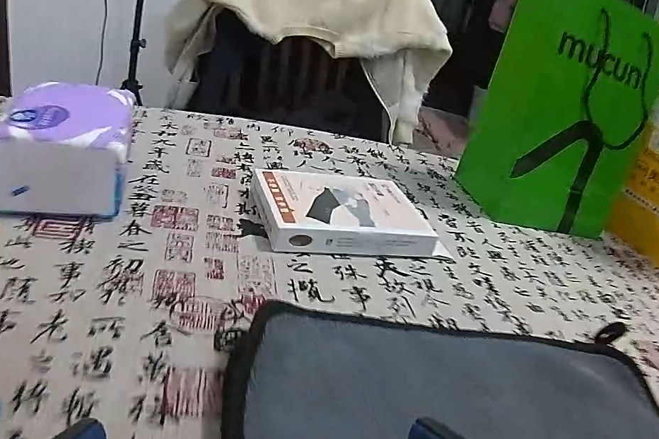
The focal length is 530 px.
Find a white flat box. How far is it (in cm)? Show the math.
Pixel: (342, 209)
Edge pixels: (253, 209), (424, 216)
Span in the image = √((424 - 253)² + (216 - 209)²) = 171 px
True span ≈ 13.9 cm
Distance from the camera = focal length × true span / span in the image = 530 × 13.9 / 171 = 43.1 cm
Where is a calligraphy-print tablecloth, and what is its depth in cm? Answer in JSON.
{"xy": [148, 276], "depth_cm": 32.6}
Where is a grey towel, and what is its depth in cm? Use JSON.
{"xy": [438, 382], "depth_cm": 27.7}
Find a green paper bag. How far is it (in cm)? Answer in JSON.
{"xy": [566, 99], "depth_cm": 43.0}
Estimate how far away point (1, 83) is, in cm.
93.5
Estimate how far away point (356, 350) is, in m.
0.287
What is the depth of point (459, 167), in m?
0.567
